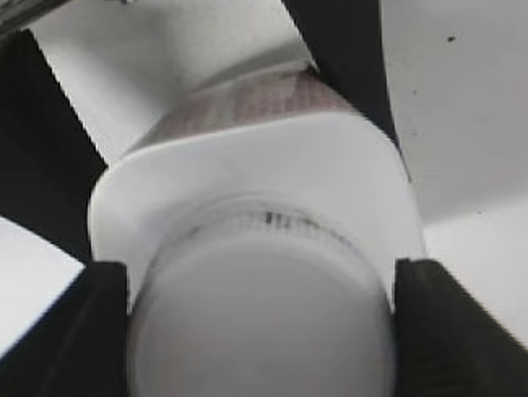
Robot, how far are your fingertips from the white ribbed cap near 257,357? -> 0.020 m.
